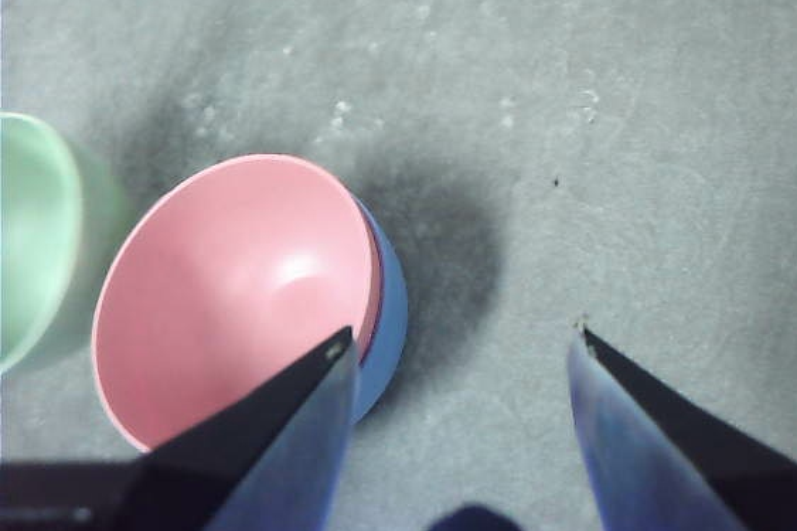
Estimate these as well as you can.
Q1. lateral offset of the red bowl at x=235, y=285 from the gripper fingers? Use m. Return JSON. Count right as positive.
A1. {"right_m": -0.133}

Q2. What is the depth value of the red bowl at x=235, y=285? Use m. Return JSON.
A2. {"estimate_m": 0.374}

